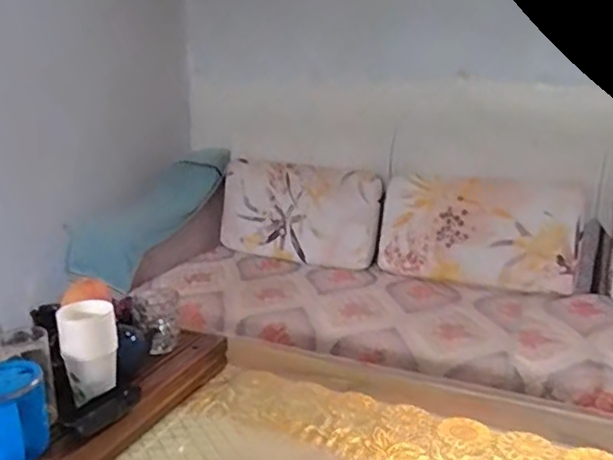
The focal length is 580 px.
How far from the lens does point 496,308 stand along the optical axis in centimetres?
156.8

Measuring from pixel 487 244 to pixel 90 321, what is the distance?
1.230 meters

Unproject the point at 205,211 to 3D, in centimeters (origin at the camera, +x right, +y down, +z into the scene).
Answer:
(-33.8, -6.2, 193.5)

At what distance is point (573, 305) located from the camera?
5.114 feet

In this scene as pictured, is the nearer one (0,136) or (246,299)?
(0,136)

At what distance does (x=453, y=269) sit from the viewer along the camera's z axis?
172.1 cm

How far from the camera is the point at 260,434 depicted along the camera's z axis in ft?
2.815

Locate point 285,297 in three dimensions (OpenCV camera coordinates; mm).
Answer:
(-57, 188, 1601)

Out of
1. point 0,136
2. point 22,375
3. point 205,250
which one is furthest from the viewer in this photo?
point 205,250

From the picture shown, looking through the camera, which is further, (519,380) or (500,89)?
(500,89)

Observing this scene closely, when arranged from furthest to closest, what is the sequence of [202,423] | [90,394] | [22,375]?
1. [202,423]
2. [90,394]
3. [22,375]

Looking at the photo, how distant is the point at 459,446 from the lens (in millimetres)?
831

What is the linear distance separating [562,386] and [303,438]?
66.2 centimetres

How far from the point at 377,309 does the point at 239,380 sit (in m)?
0.686

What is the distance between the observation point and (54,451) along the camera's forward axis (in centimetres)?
71.7

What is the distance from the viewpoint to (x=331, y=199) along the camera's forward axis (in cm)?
180.4

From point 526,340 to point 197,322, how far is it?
32.22 inches

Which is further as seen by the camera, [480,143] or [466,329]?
[480,143]

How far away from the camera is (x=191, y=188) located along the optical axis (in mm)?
1922

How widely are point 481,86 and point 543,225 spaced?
482 millimetres

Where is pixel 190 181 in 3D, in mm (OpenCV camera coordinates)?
(-391, -165, 1946)

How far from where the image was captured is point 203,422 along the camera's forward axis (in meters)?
0.884

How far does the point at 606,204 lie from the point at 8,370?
5.143 ft
